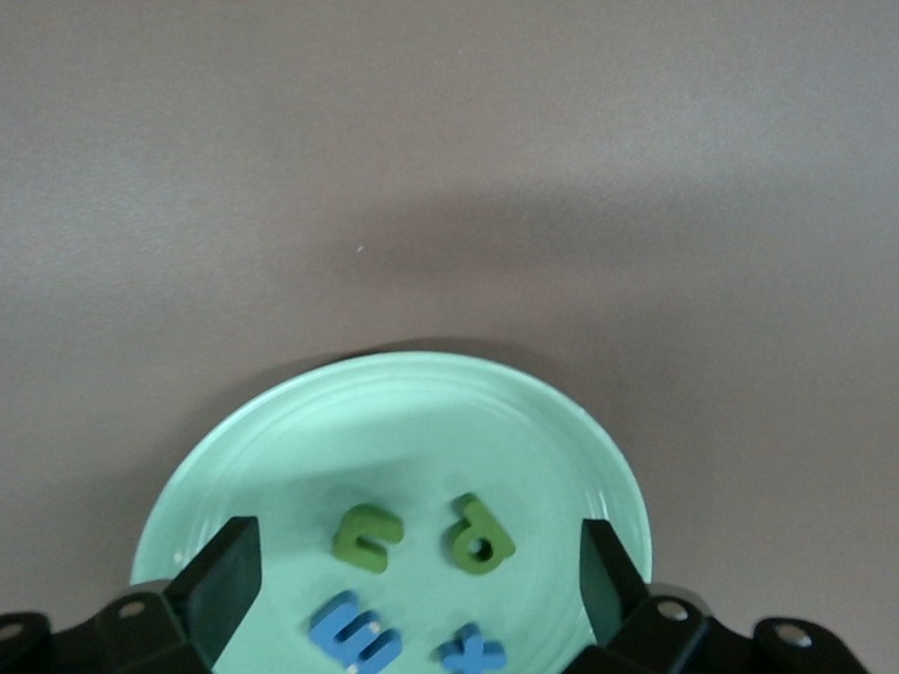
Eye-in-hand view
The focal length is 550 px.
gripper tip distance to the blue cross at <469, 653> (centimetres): 10
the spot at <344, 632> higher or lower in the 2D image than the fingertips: lower
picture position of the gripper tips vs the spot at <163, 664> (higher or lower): higher
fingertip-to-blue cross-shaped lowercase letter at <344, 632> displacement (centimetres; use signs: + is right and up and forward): -4, -7, +6
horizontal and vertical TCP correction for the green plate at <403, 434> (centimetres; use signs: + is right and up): -1, +2
